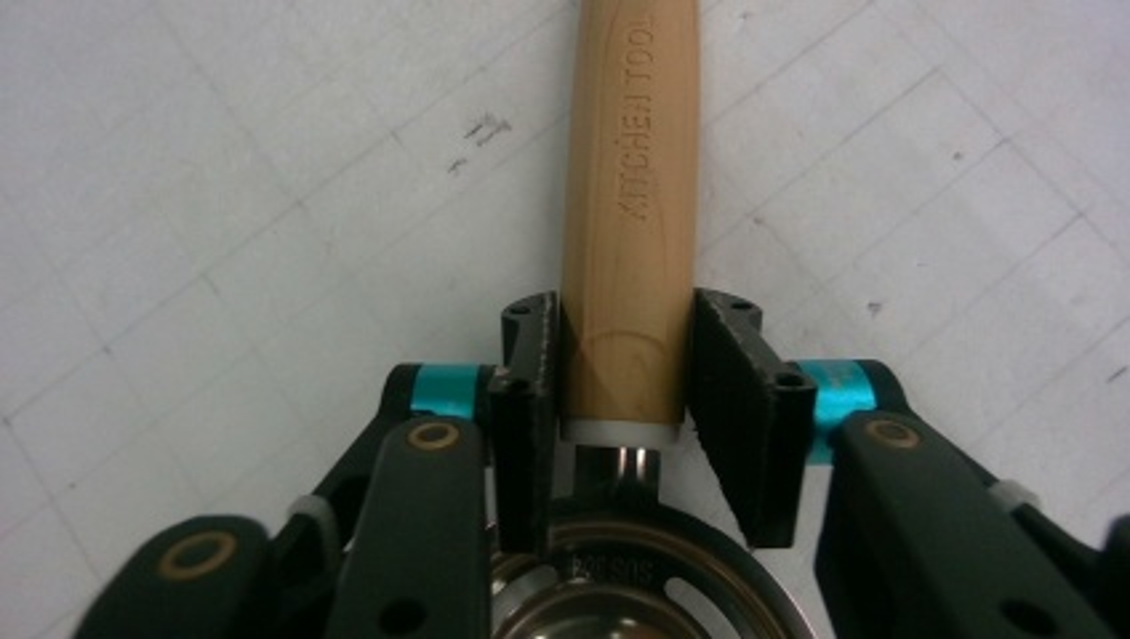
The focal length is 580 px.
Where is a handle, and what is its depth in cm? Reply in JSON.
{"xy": [632, 137], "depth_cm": 8.9}
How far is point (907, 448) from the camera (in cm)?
6.4
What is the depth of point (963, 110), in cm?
11.0
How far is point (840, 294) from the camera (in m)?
0.106
